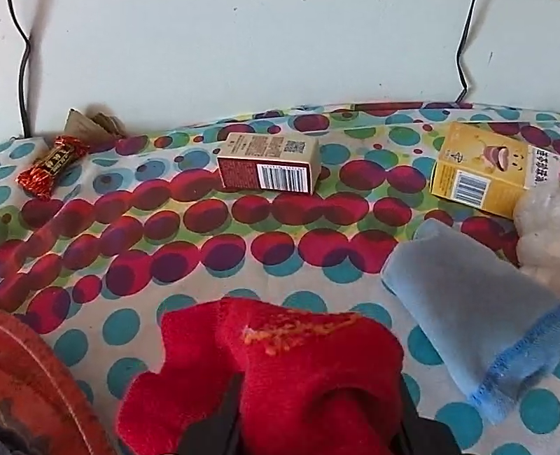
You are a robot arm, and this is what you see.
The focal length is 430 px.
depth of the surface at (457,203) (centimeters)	26.7
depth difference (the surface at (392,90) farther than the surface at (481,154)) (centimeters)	8.6
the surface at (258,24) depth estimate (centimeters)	29.6
